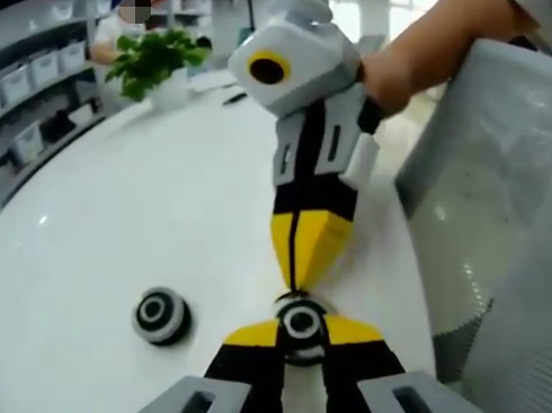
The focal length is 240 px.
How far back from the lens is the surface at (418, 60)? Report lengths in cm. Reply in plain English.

The estimated depth of the surface at (418, 60) from the camera is 16.0 centimeters.

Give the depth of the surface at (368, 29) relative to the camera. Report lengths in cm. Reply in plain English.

The distance between the lens and the surface at (368, 29) is 340.4 centimeters.

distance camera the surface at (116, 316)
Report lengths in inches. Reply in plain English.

Along the camera's viewing axis, the surface at (116, 316) is 5.9 inches out.

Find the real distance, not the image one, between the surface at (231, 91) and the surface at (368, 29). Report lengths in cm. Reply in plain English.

The segment joining the surface at (231, 91) and the surface at (368, 29) has a length of 442.1 centimeters.

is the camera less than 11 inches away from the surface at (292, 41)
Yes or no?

yes

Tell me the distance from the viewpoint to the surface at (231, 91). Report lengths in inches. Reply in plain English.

In this image, the depth of the surface at (231, 91) is roughly 29.4 inches.

